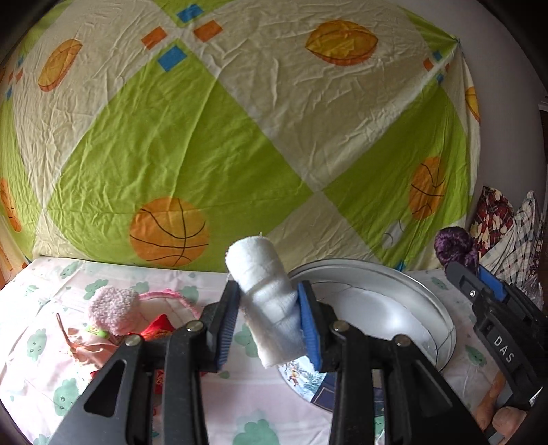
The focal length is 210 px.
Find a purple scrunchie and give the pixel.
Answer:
(454,245)

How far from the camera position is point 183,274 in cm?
37.1

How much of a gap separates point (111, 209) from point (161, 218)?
0.101 metres

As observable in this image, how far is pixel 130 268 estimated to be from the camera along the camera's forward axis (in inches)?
13.89

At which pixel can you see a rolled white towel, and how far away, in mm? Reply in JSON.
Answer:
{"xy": [265, 294], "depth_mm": 110}

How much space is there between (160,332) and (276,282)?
0.518 ft

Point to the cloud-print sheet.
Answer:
(44,294)

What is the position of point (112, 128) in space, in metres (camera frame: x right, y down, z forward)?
(-0.244, -0.166, 0.231)

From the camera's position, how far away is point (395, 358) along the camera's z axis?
5.3 cm

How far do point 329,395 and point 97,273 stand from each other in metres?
0.452

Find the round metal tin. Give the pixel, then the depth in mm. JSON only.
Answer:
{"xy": [434, 308], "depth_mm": 244}

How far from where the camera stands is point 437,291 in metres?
0.371

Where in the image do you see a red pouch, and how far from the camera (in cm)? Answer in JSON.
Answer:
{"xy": [159, 326], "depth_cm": 19.2}

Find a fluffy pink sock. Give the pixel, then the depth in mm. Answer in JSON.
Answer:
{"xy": [113, 315], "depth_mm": 175}

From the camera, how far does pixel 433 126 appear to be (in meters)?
0.322

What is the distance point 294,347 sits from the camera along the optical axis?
3.87 inches

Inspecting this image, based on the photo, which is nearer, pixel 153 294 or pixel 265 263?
pixel 265 263

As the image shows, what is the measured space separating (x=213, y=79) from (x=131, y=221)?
26.2 cm

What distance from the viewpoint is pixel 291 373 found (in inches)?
7.28

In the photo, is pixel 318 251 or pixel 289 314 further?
pixel 318 251

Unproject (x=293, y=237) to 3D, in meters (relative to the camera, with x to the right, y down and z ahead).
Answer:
(0.048, 0.006, 0.389)

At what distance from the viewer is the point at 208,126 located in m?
0.263

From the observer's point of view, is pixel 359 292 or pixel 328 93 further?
pixel 359 292
